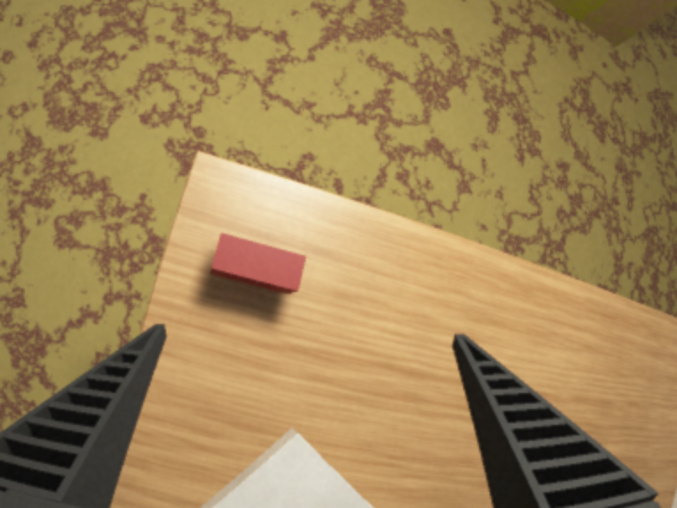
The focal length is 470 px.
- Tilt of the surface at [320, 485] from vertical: 90 deg
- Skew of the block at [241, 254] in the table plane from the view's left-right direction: 12 deg
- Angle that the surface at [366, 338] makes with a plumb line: 90 deg
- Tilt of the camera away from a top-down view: 19 deg
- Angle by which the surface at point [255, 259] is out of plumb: 90 deg
